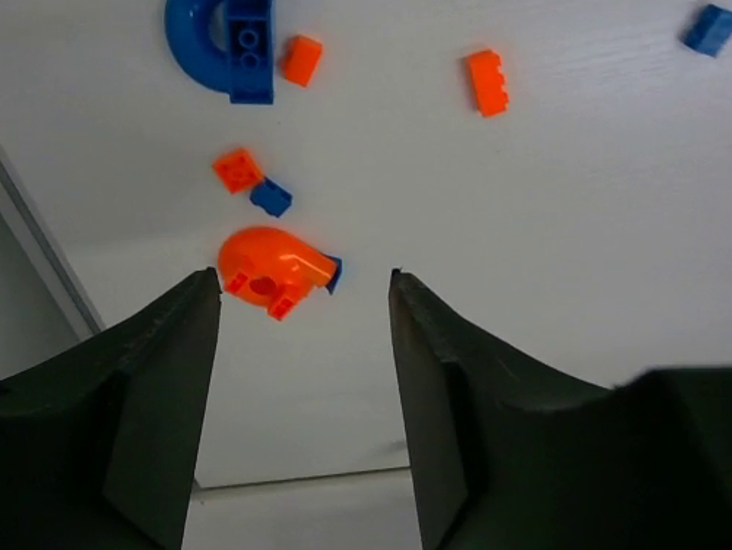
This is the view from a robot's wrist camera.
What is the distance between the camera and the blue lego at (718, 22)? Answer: 204 mm
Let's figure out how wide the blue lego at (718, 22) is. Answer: 13 mm
